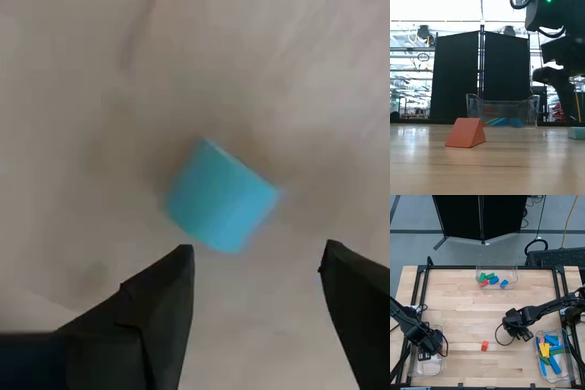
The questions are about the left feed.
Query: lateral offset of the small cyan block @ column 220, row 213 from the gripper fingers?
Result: Around 1.2 cm left.
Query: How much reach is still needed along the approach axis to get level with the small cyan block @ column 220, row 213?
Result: About 1.6 cm, forward only.
